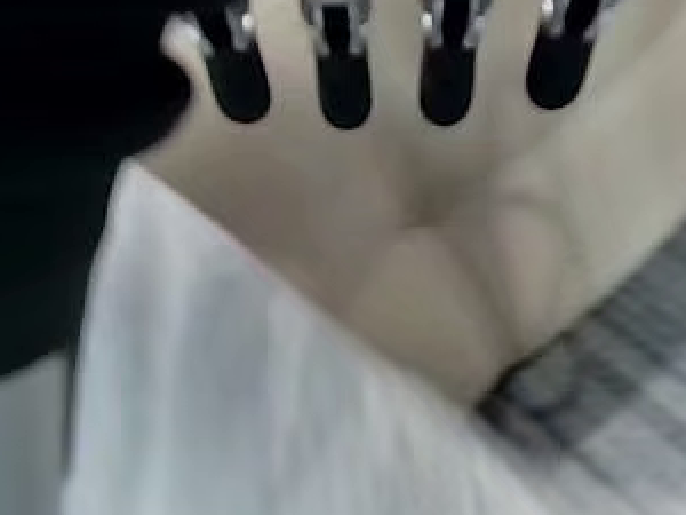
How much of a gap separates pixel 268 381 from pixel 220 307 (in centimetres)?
2.7

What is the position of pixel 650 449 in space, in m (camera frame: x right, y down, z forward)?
(0.169, 0.105, 0.390)

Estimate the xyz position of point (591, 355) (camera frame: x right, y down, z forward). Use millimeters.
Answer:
(151, 60, 433)

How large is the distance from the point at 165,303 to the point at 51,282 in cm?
14.4

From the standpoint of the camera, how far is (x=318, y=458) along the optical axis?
0.726 ft

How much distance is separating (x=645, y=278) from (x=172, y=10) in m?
0.433

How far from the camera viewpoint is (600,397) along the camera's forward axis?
0.417 metres

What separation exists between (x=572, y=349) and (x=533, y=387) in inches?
1.35

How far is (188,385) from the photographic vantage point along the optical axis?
0.693 ft

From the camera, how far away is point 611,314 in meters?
0.441

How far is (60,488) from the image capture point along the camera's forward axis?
0.090 meters

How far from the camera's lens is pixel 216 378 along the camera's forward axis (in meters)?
0.215

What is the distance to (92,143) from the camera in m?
0.066

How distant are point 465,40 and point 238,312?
0.112 m

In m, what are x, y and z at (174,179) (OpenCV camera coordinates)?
(-0.055, -0.026, 0.242)

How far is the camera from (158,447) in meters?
0.203

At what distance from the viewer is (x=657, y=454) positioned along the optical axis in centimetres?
38.7

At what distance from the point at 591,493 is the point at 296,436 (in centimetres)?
23.8
